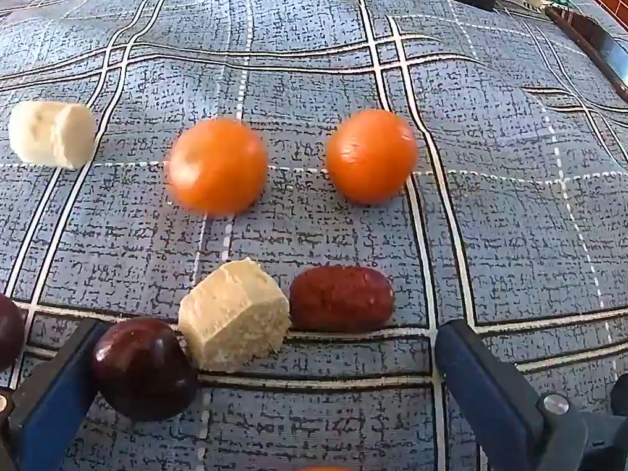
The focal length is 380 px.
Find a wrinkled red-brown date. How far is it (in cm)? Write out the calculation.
Location: (342, 299)
Opposite edges: (341, 265), (341, 333)
Span in pixels = 333 - 265 = 68 px
Physical span ≈ 2.0 cm
Depth = focal length × physical span / span in pixels = 380 × 2.0 / 68 = 11.2 cm
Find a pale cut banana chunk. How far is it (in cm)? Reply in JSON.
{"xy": [234, 314], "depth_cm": 9.0}
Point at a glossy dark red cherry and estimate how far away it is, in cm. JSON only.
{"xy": [144, 370], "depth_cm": 8.4}
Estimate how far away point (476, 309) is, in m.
0.116
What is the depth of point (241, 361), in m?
0.104
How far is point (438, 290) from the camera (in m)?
0.121
